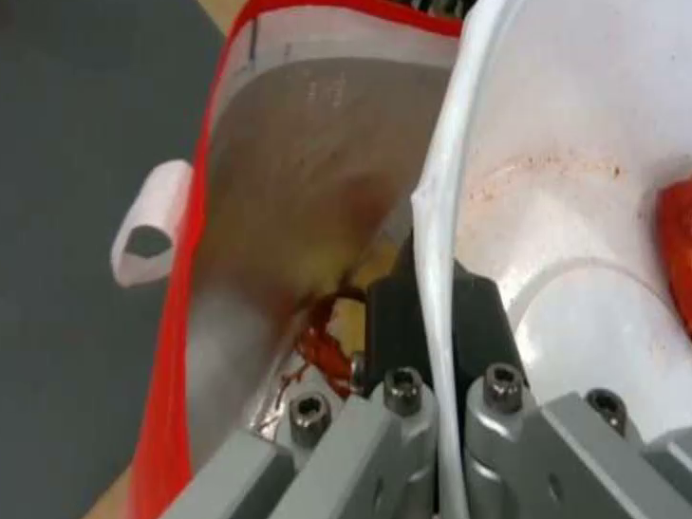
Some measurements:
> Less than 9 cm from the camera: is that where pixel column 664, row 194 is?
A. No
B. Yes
A
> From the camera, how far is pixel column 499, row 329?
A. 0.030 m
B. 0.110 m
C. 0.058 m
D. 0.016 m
B
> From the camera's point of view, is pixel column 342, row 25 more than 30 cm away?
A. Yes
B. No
B
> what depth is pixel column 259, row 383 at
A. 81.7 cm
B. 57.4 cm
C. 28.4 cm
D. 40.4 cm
D
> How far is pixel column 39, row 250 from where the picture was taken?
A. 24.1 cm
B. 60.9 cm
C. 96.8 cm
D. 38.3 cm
D
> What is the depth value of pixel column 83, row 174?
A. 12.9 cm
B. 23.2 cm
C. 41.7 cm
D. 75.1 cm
C
